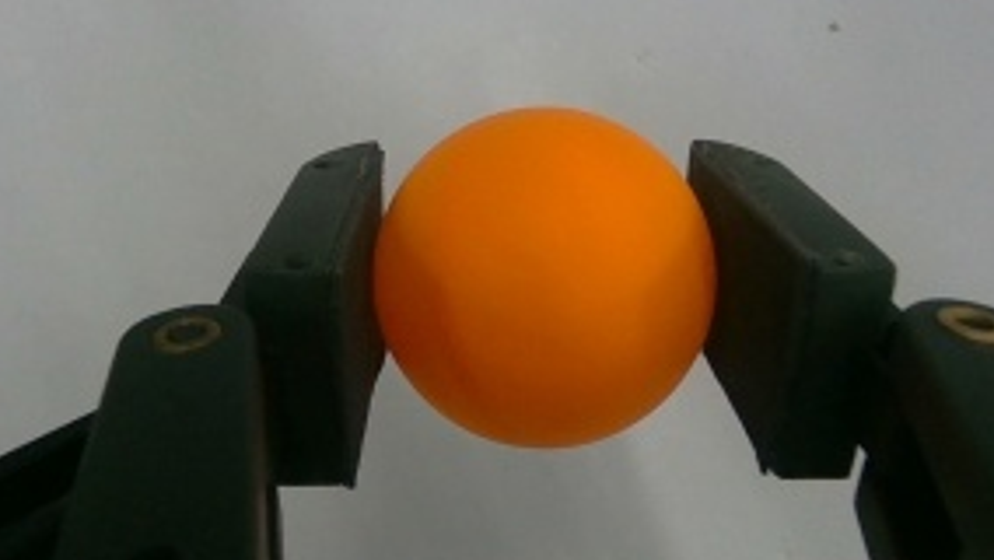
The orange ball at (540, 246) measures 4 cm across.
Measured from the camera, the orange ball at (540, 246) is 9 cm away.
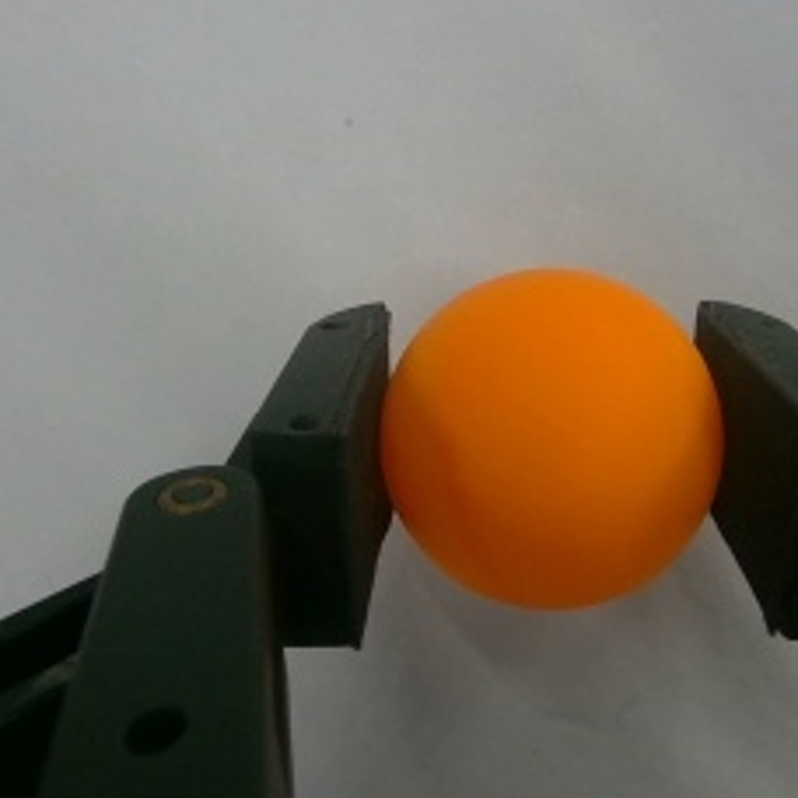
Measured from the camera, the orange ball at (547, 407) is 8 cm away.
